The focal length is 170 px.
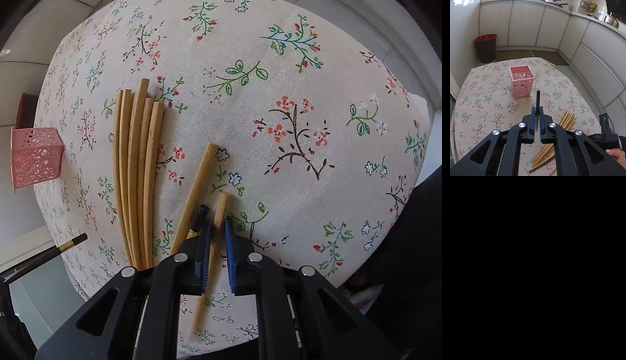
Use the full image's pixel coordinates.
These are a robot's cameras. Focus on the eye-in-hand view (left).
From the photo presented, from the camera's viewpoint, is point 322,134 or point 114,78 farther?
point 114,78

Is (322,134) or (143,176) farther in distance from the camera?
(143,176)

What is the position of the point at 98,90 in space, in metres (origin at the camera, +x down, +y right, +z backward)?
(-0.105, -0.136, -0.137)

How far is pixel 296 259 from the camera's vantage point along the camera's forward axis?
110 mm

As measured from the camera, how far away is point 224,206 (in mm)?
115

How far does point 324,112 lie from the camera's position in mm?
87

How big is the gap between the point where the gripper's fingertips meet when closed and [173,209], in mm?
40

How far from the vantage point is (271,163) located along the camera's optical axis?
10.4cm

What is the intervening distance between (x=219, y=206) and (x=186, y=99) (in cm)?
8.1

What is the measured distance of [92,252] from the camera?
198 millimetres

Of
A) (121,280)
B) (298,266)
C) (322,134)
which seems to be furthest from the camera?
(298,266)

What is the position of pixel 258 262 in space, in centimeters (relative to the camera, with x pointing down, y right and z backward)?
(3.9, 2.0, -7.6)

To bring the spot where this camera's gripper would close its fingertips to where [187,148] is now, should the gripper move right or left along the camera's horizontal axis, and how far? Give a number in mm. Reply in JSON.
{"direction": "left", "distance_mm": 23}

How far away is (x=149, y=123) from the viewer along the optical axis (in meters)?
0.119

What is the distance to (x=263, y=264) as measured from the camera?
0.242 feet

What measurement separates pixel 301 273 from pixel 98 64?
277mm

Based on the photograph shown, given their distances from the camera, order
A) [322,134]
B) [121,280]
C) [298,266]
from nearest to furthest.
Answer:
[121,280], [322,134], [298,266]

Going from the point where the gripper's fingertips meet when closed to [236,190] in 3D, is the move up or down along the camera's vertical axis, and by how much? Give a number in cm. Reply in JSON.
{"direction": "up", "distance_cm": 3.2}

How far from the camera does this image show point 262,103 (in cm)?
9.8

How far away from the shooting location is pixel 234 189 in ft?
0.375

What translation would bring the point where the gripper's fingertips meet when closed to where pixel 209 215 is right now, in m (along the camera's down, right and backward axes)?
(-0.014, -0.007, 0.006)

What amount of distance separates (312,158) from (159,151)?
0.110 metres

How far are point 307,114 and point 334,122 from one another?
0.062 feet

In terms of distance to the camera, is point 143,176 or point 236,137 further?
point 143,176

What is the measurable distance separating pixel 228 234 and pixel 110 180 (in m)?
0.130

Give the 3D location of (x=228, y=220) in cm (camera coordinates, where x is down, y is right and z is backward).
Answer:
(2.6, 0.7, -11.7)

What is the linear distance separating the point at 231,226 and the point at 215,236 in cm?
1.9
